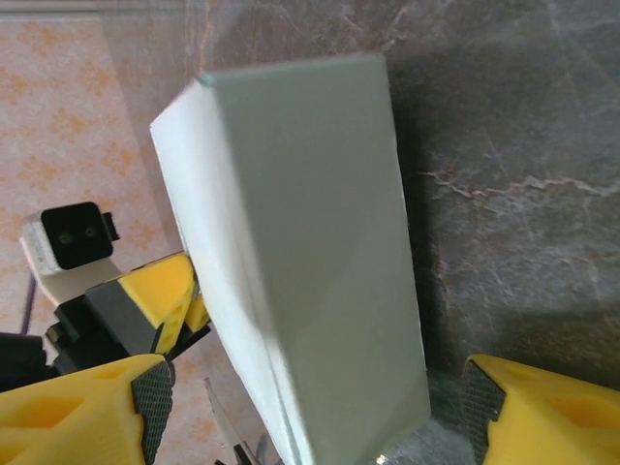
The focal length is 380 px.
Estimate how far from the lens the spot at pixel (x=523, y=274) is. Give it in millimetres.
around 82 mm
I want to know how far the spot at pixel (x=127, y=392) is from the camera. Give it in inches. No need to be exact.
around 3 in
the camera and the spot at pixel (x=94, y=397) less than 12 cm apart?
yes
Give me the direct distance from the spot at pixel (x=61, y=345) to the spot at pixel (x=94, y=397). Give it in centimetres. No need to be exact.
around 20 cm
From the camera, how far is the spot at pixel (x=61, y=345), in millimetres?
around 232 mm
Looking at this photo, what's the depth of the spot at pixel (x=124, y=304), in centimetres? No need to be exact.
around 21 cm
